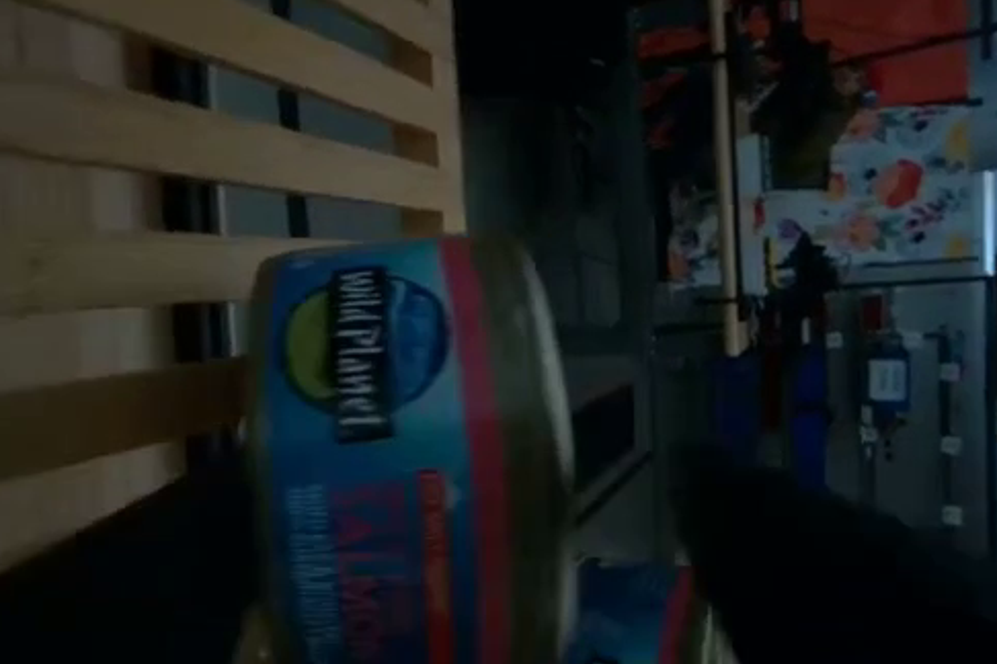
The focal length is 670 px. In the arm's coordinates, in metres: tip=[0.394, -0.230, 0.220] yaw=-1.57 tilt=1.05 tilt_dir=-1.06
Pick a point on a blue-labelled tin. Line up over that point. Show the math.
Blue-labelled tin: pixel (392, 458)
Spot straight below the gripper: (202, 445)
Error right in the image ≈ -0.020 m, after correcting for the viewing angle (in raw pixels, the point is right of the landing spot)
Error up in the image ≈ 0.002 m
Image right, in the arm's axes = (cos(yaw), sin(yaw)) = (cos(-1.57), sin(-1.57)) = (0.001, -1.000)
Image up, in the arm's axes = (-sin(yaw), cos(yaw)) = (1.000, 0.001)
Move = error right × image right + error up × image up = -0.020 × (0.001, -1.000) + 0.002 × (1.000, 0.001) = (0.002, 0.020) m
New position = tip + move = (0.394, -0.230) + (0.002, 0.020) = (0.396, -0.210) m
Length of the move = √(0.002² + 0.020²) = 0.02010 m
Lined up before the move (within 0.02 m)? 0.02010 ≥ 0.02, so no
